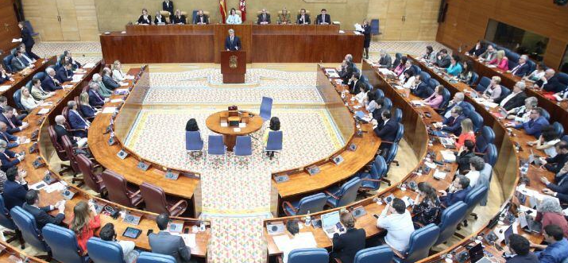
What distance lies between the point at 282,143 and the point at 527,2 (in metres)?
11.5

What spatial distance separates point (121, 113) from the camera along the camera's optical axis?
10517 millimetres

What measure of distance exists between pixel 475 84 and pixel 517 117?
3805mm

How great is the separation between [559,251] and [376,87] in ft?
30.2

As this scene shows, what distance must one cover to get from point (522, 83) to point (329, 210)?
23.4ft

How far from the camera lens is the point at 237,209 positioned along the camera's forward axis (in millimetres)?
8202

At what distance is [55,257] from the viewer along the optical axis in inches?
226

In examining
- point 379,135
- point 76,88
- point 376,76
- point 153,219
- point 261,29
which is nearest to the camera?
point 153,219

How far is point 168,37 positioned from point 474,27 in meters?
13.8

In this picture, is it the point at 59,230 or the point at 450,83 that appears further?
the point at 450,83

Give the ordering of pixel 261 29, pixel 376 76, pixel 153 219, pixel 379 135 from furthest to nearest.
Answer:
pixel 261 29
pixel 376 76
pixel 379 135
pixel 153 219

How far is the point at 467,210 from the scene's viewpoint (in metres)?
7.20

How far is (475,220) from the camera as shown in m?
8.41

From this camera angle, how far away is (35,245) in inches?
231

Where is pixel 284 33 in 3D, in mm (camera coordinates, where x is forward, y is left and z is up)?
(17708, 76, 4233)

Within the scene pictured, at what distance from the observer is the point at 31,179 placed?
692cm

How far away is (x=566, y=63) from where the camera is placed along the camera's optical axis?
47.6 ft

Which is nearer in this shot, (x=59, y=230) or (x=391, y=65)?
(x=59, y=230)

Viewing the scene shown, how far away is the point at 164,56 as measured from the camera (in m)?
17.4

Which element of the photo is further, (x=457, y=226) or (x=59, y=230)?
(x=457, y=226)

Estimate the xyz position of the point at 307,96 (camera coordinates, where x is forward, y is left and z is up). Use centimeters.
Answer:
(1472, -80, 125)

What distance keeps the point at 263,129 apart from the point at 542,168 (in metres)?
6.71

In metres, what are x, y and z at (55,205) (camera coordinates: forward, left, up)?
(6.22, 3.82, -1.23)
